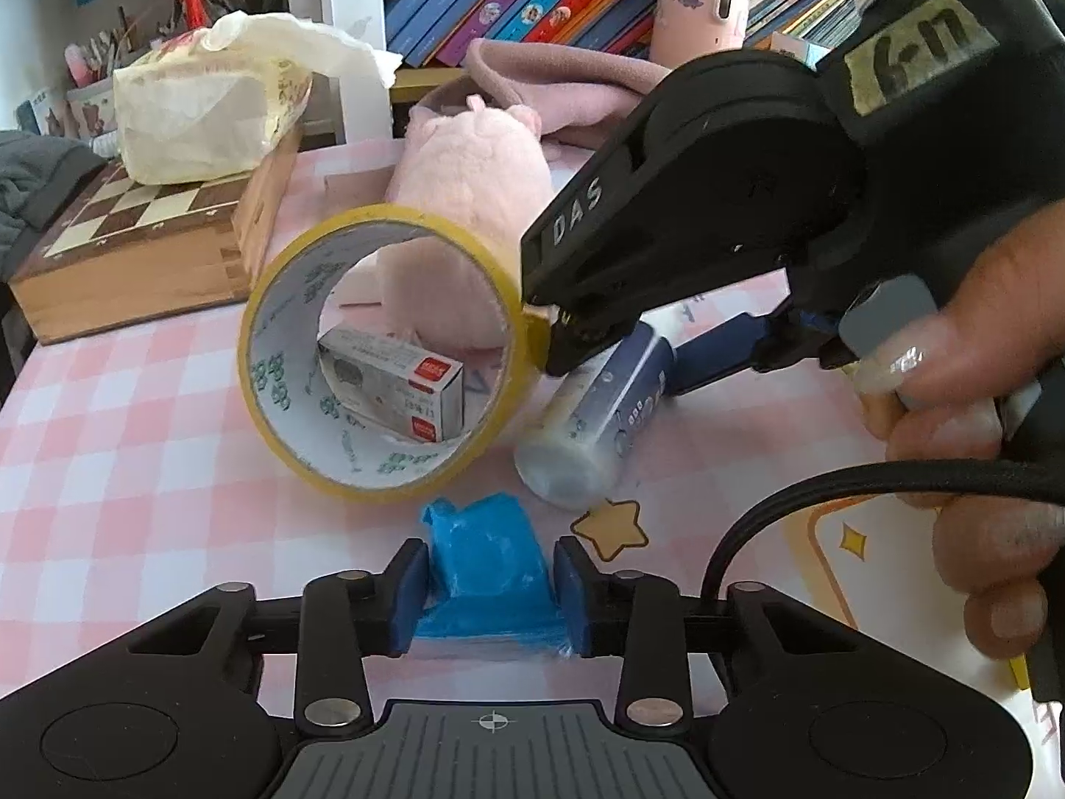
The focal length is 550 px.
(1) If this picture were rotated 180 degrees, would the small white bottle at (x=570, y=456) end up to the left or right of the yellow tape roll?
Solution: Left
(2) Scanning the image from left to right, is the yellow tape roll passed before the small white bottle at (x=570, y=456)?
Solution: Yes
